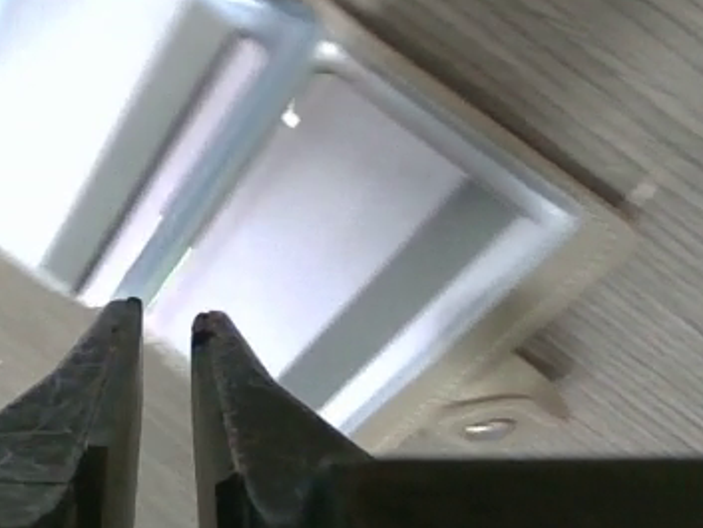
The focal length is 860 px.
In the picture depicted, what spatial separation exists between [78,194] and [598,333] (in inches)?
4.65

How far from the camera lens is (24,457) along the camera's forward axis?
78 millimetres

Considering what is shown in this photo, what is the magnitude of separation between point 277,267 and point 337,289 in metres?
0.014

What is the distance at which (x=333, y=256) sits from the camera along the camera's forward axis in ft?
0.619

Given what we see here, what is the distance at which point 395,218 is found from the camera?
180mm

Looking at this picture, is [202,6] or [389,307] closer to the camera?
[202,6]

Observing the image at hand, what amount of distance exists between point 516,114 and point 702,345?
2.45 inches

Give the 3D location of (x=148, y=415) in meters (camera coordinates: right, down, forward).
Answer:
(-0.058, 0.044, 0.244)

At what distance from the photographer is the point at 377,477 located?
3.6 cm

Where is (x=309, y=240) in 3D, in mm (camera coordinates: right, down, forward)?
(-10, -5, 188)

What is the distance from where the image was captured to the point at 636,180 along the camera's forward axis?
0.177 metres

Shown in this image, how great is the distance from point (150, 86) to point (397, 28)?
51 mm

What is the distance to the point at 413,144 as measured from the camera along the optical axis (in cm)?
17.2

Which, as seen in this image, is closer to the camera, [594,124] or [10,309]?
[594,124]

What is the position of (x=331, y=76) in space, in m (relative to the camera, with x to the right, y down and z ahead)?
(-0.004, -0.037, 0.170)

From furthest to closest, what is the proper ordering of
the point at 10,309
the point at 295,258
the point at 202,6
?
the point at 10,309
the point at 295,258
the point at 202,6

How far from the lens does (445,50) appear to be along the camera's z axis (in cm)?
17.1

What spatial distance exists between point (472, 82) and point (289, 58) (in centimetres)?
3.6

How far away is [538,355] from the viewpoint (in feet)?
0.669

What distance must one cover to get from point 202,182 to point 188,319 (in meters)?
0.040

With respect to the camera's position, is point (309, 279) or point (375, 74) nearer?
point (375, 74)

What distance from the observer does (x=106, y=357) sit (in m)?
0.111

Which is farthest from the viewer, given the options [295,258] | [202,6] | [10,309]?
[10,309]
